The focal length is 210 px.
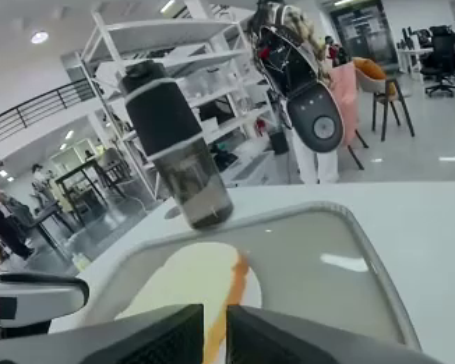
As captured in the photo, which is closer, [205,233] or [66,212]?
[205,233]

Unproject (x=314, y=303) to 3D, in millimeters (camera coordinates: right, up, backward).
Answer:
(75, -101, -154)

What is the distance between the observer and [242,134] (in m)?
3.373

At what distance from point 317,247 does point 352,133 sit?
1.915m

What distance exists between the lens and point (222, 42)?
9.718 ft

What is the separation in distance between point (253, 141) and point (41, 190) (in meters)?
3.722

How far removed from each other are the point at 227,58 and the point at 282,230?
2.895 meters

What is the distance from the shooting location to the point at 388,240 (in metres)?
0.177

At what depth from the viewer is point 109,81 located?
170.1 cm

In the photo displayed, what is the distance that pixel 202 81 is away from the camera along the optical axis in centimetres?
220.1

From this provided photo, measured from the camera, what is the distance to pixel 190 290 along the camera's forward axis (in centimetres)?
16.4

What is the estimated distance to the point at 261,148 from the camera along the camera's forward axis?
263.2 cm

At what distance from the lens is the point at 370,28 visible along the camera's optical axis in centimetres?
361.1

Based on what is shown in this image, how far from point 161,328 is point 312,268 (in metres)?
0.163

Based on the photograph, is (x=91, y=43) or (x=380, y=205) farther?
(x=91, y=43)

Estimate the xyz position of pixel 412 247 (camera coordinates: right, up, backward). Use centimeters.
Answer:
(17.6, -5.8, -15.8)

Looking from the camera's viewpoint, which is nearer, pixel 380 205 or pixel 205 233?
pixel 380 205
